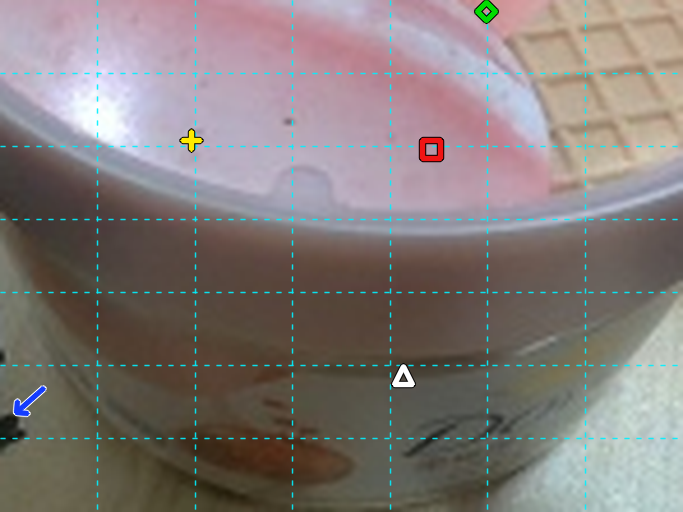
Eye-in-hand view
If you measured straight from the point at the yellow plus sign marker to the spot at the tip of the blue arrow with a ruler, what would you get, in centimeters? About 7.9 centimeters
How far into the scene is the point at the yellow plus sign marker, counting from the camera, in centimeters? About 6.7 centimeters
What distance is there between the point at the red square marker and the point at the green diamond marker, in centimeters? About 1.3 centimeters
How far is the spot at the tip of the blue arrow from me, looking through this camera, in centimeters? About 13.3 centimeters
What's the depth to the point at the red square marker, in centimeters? About 6.7 centimeters
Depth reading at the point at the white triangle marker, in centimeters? About 8.3 centimeters
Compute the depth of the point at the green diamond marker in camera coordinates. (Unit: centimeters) About 7.2 centimeters
